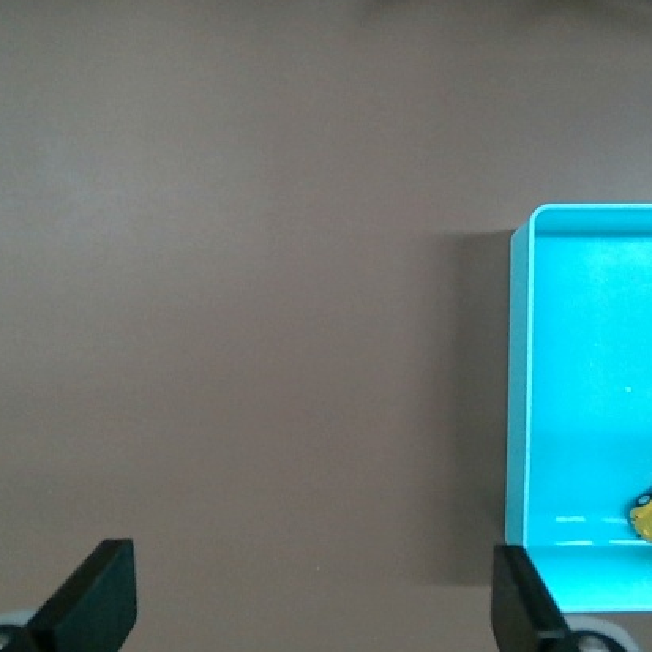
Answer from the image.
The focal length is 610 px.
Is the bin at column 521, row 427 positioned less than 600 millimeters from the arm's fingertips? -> Yes
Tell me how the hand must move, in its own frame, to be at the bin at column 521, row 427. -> 147 millimeters to the right / 53 millimeters down / 328 millimeters forward
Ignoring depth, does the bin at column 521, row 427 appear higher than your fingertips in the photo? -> Yes
